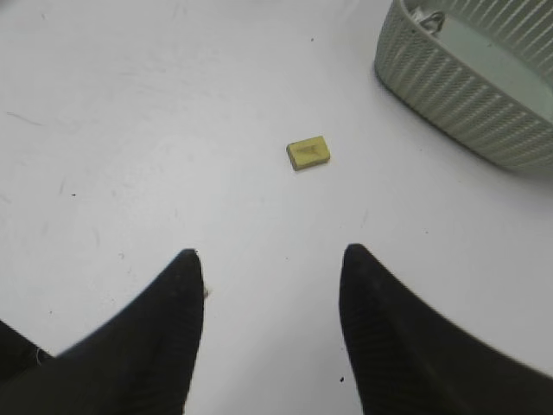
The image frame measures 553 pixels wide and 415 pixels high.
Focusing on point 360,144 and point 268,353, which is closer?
point 268,353

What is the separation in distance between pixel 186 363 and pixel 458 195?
1.057 feet

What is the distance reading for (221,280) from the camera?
1.025ft

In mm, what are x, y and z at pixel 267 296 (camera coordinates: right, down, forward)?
(-8, 78, 314)

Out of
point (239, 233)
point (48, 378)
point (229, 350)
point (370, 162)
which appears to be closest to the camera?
point (48, 378)

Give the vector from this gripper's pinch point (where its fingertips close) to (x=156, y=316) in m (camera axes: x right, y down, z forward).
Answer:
(-0.023, -0.001, -0.038)

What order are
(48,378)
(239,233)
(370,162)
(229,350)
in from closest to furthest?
(48,378), (229,350), (239,233), (370,162)

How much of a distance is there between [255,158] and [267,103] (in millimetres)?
54

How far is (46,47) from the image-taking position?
0.35 meters

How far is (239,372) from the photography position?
0.969 ft

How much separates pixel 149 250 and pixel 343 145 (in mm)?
180

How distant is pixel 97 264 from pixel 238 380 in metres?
0.13

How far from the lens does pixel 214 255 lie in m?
0.32

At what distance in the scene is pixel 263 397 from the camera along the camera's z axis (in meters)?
0.29

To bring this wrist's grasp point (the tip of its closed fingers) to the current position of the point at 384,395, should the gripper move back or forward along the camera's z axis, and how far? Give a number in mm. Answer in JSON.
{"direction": "back", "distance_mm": 35}

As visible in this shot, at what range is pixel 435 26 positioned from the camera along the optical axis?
0.42m

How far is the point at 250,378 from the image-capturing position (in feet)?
0.97

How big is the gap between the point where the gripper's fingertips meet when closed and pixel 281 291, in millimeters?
202

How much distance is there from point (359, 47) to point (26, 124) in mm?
292

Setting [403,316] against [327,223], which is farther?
[327,223]

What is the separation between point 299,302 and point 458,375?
25.9 centimetres

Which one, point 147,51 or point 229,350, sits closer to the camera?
point 229,350

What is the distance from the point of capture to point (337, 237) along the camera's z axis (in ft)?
1.11

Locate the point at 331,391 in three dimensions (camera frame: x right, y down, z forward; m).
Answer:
(0.038, 0.141, 0.301)

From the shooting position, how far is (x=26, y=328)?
28.4 centimetres

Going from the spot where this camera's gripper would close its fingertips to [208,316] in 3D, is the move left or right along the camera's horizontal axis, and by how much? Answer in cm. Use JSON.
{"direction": "left", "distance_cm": 4.8}

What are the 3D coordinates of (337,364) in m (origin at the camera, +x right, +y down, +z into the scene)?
(0.043, 0.124, 0.307)
